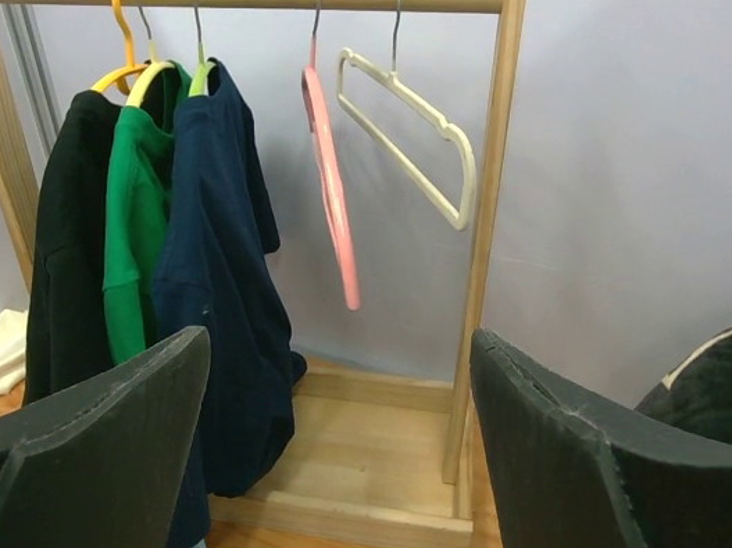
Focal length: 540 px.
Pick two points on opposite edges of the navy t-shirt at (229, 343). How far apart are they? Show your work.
Actual size ≈ 40.7 cm
Edges: (213, 70), (239, 494)
Size in the image = √((239 - 213)² + (494 - 70)²) = 425 px
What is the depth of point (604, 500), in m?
0.069
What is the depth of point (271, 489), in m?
0.676
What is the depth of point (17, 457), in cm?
6.7
